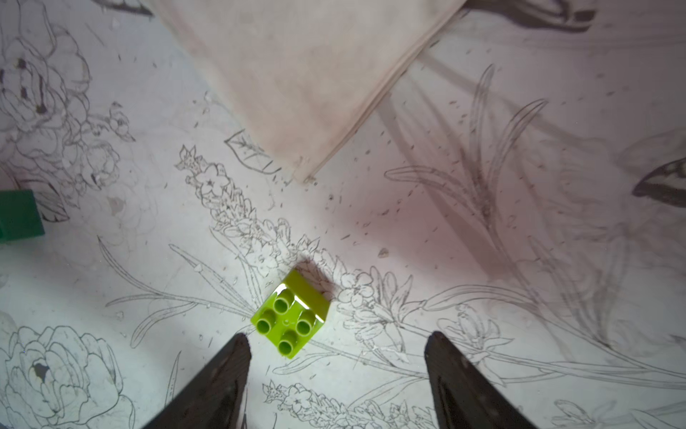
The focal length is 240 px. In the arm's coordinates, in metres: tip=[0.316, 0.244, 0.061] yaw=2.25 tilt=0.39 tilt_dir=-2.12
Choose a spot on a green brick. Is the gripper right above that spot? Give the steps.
Green brick: pixel (289, 317)
Spot straight below the gripper: (350, 291)
Offset right in the picture ≈ -0.032 m
Offset up in the picture ≈ -0.009 m
Picture right, in the arm's axes = (cos(yaw), sin(yaw)) = (cos(2.25), sin(2.25)) = (-0.628, 0.778)
Picture up, in the arm's axes = (-sin(yaw), cos(yaw)) = (-0.778, -0.628)
Move = offset right × picture right + offset up × picture up = -0.032 × (-0.628, 0.778) + (-0.009) × (-0.778, -0.628) = (0.027, -0.019) m
Target = tip + move = (0.316, 0.244) + (0.027, -0.019) = (0.343, 0.225) m
Length of the move = √(0.027² + (-0.019)²) = 0.033 m
Lined up (within 0.02 m)? 0.033 ≥ 0.02, so no
